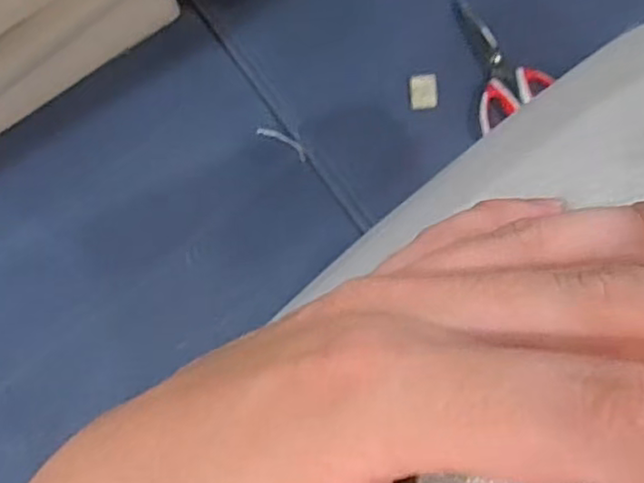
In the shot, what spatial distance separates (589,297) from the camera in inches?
5.28

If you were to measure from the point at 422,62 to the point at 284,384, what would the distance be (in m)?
0.61

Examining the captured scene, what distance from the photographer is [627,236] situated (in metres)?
0.16

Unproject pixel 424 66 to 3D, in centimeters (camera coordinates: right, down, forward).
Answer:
(10.8, -18.5, 69.2)

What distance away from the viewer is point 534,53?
28.39 inches

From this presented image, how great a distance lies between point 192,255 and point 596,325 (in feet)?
1.91

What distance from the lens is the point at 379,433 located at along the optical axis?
0.12 m

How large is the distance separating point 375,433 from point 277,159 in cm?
58.8

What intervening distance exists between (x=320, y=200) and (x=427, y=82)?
0.549 feet

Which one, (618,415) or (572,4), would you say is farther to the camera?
(572,4)

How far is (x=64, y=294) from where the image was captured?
0.68 metres

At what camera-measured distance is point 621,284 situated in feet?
0.44

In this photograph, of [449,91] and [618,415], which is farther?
[449,91]

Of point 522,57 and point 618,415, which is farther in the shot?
point 522,57

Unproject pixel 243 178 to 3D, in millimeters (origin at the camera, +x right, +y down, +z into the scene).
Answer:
(-85, -68, 694)

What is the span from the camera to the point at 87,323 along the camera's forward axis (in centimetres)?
67.6

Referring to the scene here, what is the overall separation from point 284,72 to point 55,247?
1.027 feet

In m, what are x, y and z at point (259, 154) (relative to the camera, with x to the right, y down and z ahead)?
(-0.067, -0.094, 0.697)

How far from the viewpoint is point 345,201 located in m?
0.68

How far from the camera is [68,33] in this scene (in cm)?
61.5

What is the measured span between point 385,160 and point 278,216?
126mm
